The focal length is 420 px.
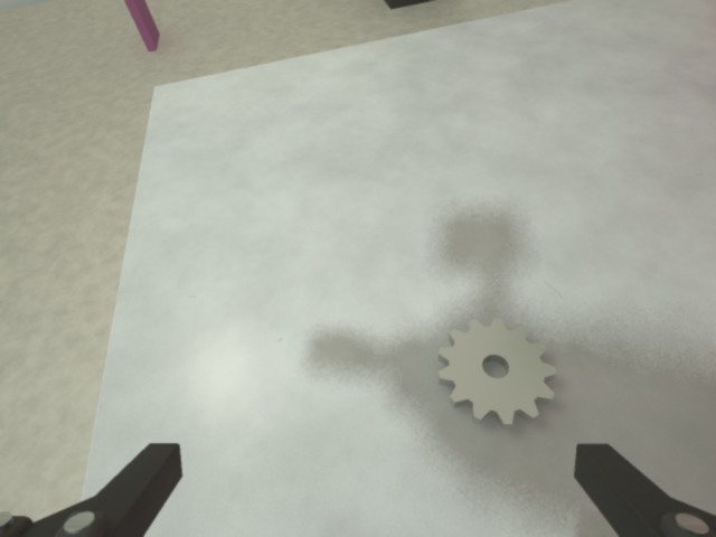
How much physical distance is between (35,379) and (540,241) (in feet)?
4.84

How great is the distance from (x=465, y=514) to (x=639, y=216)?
0.759 feet

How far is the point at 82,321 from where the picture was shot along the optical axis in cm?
134.8

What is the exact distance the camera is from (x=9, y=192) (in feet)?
6.03

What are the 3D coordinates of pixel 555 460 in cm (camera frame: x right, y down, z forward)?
(9.5, 9.2, 20.0)

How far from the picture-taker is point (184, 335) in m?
0.27

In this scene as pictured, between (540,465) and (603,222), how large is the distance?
177mm

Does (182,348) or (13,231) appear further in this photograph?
(13,231)

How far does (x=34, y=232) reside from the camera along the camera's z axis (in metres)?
1.65

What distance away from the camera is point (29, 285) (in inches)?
57.94

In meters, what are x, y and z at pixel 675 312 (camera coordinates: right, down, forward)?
(0.184, 0.026, 0.242)

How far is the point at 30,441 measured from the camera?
1.11 metres

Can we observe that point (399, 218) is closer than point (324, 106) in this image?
Yes

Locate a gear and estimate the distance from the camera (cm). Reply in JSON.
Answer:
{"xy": [496, 391], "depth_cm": 21.5}

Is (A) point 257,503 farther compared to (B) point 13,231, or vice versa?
(B) point 13,231

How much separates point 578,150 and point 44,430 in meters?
1.40

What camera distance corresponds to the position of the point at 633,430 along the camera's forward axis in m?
0.20

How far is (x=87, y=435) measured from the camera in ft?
3.63
